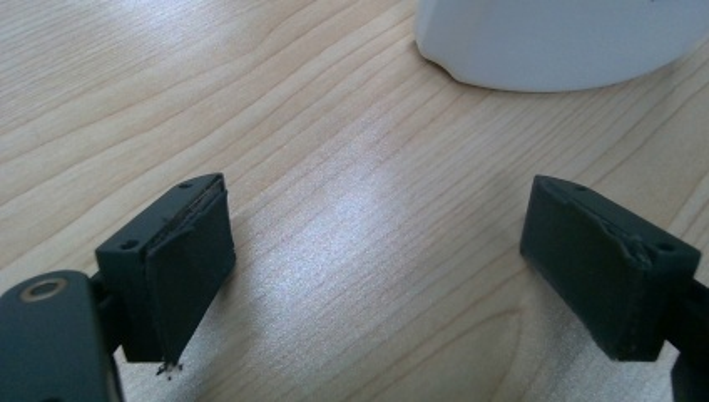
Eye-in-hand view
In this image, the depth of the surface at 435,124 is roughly 121 mm.
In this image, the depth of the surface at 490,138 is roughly 119 mm.
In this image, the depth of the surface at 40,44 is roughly 131 mm.
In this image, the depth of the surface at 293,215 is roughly 106 mm.
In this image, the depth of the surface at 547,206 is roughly 65 mm.
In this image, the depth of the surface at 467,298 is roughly 97 mm.
